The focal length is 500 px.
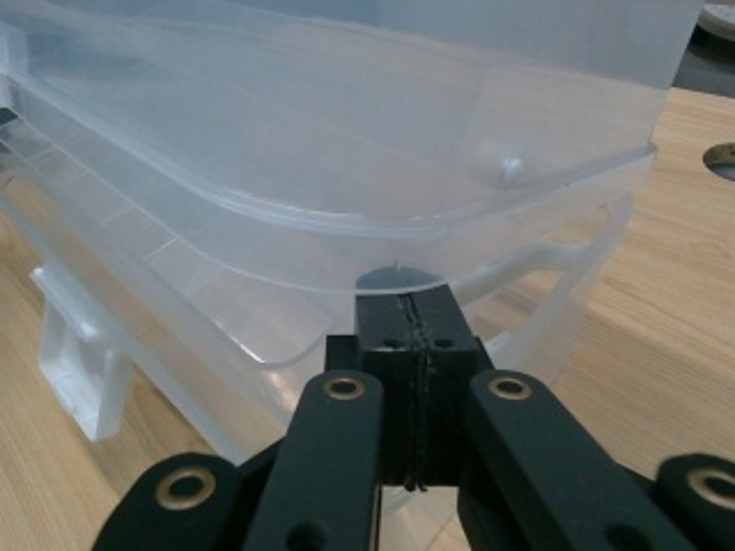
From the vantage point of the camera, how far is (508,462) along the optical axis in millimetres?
61

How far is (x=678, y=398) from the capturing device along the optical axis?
246 mm

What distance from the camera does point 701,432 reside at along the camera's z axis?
9.17 inches

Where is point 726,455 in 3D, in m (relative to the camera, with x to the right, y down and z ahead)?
(0.160, 0.080, 0.225)

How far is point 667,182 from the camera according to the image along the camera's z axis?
355mm

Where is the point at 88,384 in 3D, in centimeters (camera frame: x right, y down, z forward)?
(-12.4, 4.8, 21.7)

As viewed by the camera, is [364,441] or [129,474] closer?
[364,441]

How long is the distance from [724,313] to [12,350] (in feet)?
1.422

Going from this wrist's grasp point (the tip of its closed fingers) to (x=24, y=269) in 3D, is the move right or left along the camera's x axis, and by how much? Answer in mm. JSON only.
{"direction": "left", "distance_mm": 274}

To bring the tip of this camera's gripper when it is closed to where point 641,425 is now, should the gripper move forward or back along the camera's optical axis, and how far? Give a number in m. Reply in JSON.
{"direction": "forward", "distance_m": 0.126}

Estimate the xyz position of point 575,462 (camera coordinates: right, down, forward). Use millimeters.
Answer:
(24, 22, 58)

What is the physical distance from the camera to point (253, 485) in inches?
2.44

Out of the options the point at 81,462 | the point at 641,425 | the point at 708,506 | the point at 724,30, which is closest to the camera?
the point at 708,506

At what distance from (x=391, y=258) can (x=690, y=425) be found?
0.655 feet

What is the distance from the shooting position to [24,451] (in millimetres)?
269

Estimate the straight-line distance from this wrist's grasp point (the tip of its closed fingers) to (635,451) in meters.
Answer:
0.182

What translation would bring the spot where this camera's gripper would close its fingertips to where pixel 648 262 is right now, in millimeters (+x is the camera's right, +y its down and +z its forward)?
(165, -14, 194)

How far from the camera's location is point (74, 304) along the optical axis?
20.9 centimetres

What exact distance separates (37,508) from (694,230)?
1.340 feet

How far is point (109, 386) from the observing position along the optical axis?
0.670 ft

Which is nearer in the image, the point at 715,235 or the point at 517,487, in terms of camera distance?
the point at 517,487

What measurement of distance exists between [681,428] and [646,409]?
1.6 cm

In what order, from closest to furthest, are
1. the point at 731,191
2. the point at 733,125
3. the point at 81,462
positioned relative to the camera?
the point at 81,462
the point at 731,191
the point at 733,125

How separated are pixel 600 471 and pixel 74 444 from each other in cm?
29.1

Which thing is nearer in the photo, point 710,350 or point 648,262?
point 710,350

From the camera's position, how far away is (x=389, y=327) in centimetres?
9.1

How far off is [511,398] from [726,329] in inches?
10.25
